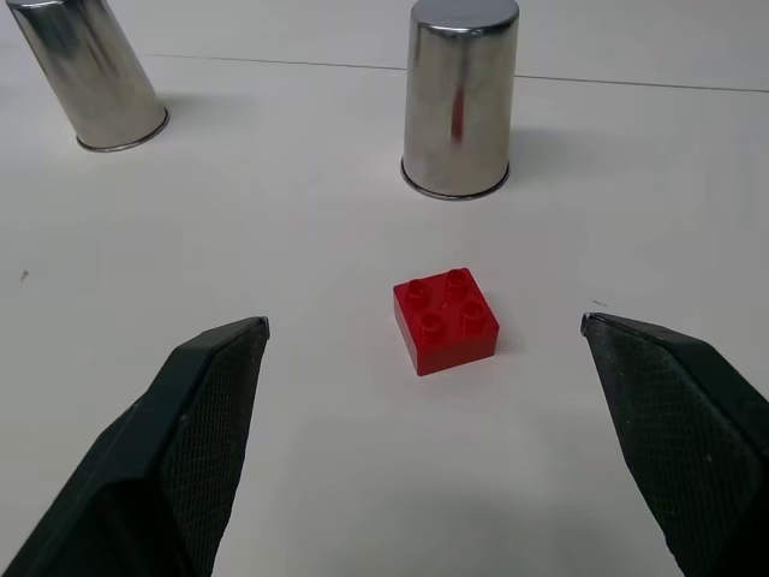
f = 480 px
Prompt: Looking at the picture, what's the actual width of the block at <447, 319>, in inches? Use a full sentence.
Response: The width of the block at <447, 319> is 1.3 inches.

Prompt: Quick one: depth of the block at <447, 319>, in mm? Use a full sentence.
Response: The block at <447, 319> is at a depth of 176 millimeters.

